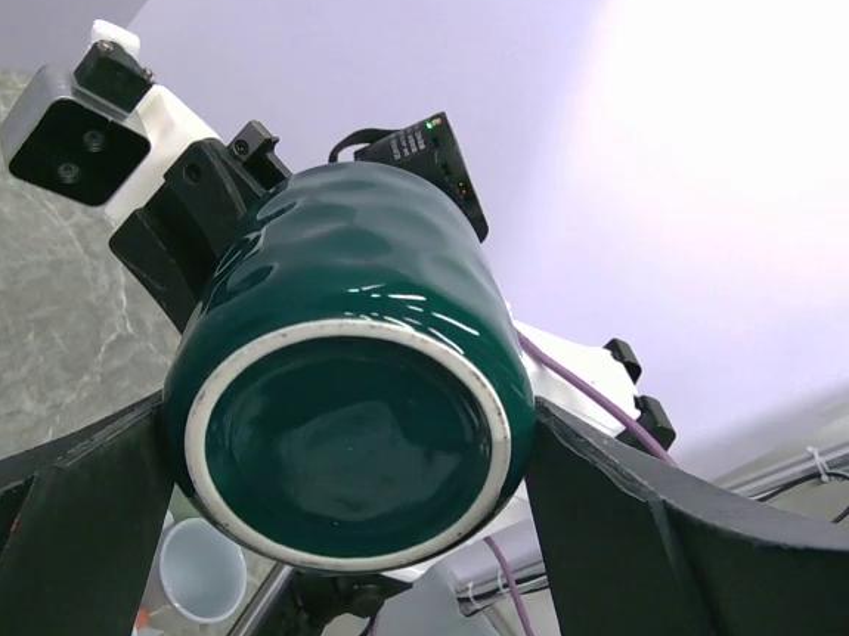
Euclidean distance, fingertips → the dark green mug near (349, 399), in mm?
Estimated at 34 mm.
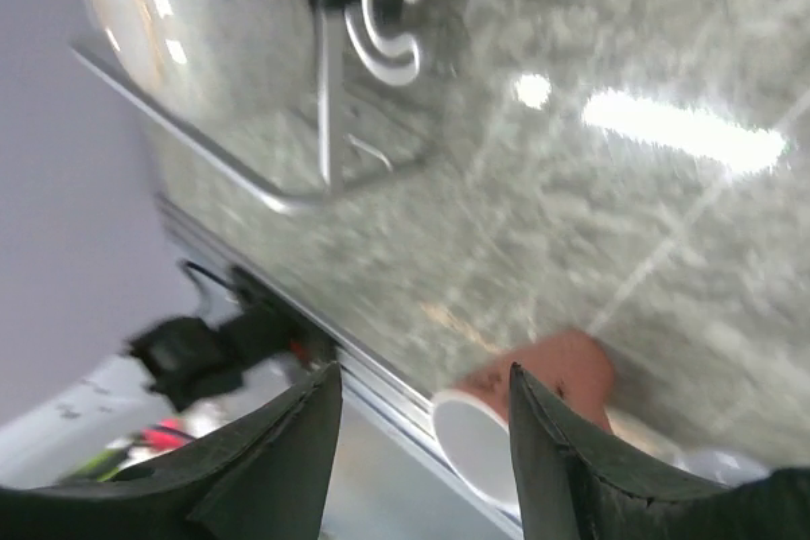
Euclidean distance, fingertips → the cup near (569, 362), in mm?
Estimated at 141 mm.
